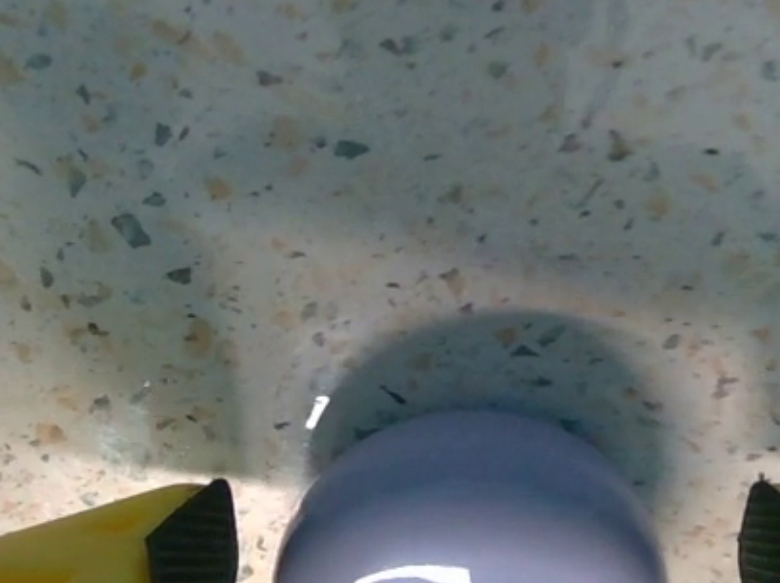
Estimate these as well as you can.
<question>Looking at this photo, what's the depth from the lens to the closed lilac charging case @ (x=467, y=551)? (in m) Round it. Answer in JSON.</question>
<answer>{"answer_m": 0.08}</answer>
